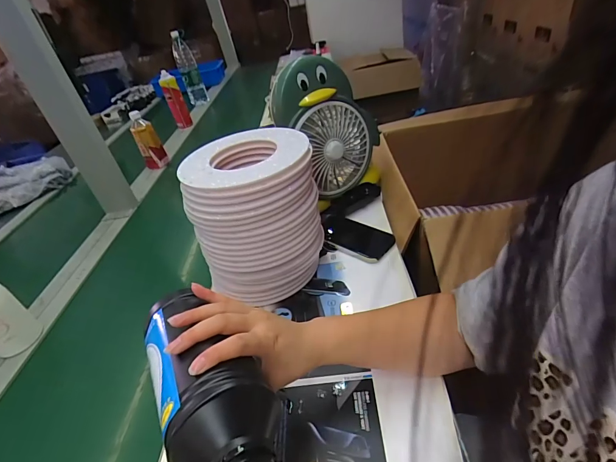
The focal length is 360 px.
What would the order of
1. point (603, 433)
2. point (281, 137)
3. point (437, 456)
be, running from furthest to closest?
point (281, 137) → point (437, 456) → point (603, 433)

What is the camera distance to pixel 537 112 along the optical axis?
87.8cm

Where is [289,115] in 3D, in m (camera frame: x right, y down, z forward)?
(-0.037, -0.236, 0.723)

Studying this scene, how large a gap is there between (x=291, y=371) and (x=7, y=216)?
3.879 ft

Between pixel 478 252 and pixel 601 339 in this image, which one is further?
pixel 478 252

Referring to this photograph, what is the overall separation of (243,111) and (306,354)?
189.1 centimetres

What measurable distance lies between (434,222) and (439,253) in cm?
5.3

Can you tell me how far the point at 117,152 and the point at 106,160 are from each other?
2.906 ft

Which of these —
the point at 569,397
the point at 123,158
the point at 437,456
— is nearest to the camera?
the point at 569,397

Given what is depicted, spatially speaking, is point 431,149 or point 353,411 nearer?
point 353,411

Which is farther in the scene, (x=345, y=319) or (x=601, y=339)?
(x=345, y=319)

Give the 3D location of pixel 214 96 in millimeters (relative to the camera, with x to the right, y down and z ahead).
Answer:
(-498, -722, 1901)

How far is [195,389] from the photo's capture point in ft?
0.870

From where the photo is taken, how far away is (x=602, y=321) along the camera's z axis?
24.7cm

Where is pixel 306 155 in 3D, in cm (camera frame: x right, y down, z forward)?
(-0.3, -10.7, 50.1)

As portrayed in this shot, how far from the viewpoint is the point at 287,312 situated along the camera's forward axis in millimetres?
557

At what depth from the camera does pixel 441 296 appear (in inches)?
17.67

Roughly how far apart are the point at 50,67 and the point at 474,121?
993 mm

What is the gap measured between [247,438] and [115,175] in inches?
34.53

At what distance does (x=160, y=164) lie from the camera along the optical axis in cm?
117.1

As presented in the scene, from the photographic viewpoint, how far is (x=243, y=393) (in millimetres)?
265

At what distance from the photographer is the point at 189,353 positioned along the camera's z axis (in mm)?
299

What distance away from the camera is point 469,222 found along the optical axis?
1.860 ft
